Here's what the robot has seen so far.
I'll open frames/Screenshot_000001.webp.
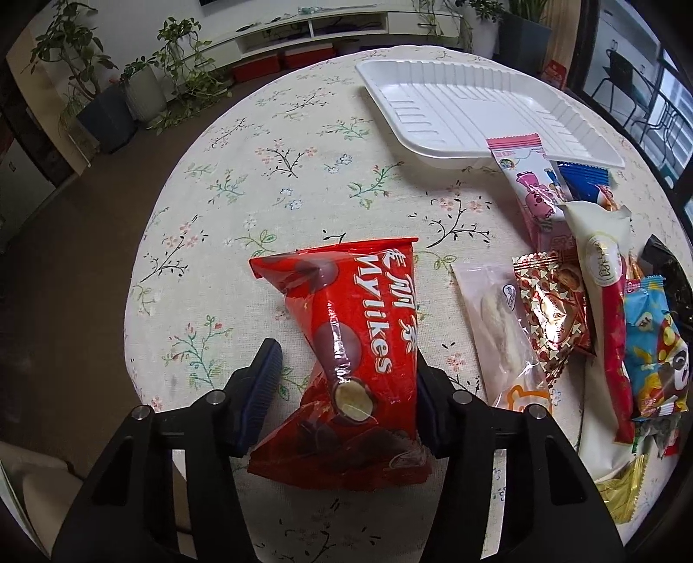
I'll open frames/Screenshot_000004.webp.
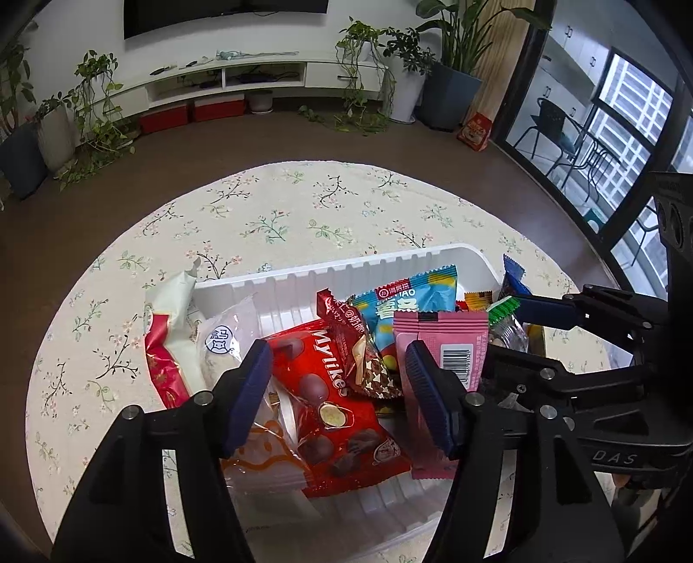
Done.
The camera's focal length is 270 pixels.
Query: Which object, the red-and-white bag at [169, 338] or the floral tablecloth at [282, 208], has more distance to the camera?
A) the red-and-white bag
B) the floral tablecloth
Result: B
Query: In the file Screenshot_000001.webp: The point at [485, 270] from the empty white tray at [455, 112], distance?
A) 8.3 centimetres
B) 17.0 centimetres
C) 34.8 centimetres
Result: B
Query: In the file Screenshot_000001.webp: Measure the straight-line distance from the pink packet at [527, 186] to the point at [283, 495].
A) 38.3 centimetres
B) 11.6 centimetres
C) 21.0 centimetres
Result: C
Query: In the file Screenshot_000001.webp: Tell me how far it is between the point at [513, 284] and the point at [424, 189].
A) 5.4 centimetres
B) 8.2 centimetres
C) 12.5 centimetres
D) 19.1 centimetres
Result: B
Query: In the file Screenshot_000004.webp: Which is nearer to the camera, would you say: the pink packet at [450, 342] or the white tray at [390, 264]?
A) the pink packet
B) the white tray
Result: A
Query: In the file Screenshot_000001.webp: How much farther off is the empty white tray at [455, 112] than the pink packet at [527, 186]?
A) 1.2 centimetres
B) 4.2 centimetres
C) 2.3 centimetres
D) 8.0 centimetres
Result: D
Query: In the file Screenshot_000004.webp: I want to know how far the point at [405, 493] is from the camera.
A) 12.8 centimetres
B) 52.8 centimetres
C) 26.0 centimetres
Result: A
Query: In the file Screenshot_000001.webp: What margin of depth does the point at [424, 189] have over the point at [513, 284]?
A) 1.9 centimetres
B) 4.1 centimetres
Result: B
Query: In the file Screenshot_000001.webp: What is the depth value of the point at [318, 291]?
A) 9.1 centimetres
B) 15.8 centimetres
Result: A
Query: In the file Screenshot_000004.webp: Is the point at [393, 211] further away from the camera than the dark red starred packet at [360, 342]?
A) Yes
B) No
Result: A
